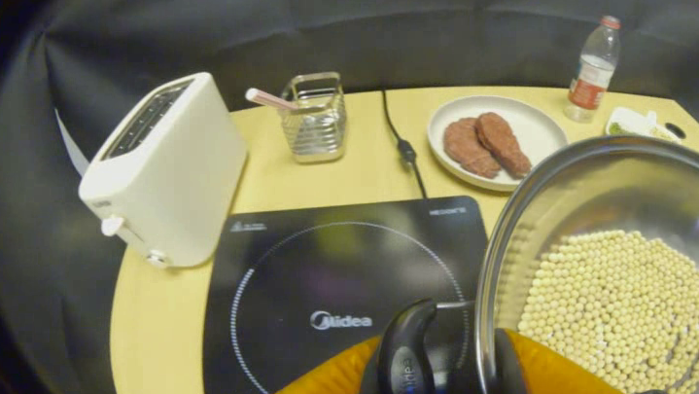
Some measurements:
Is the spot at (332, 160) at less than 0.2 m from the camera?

No

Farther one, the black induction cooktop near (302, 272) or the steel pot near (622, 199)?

The black induction cooktop

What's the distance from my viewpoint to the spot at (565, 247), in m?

Approximately 0.178 m

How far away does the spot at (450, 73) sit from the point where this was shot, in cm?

Approximately 51.5 cm

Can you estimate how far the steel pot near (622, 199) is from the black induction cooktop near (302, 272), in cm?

Approximately 28.2 cm

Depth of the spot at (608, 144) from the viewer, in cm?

Approximately 14.4 cm

